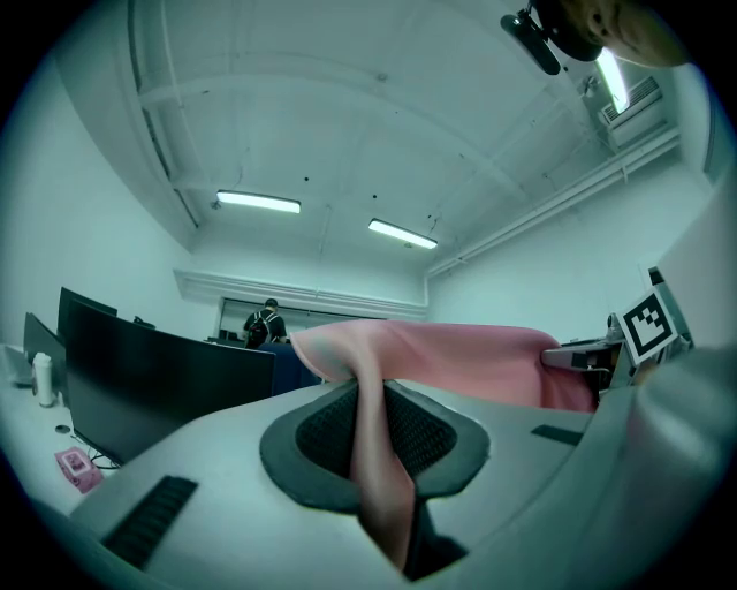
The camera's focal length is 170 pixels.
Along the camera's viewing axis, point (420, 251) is 376.6 cm out.
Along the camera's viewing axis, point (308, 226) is 308.7 cm out.
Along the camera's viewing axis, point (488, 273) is 268.9 cm out.
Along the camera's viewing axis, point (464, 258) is 294.8 cm out.
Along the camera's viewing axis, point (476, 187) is 211.1 cm out.
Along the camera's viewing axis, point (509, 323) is 221.5 cm out.
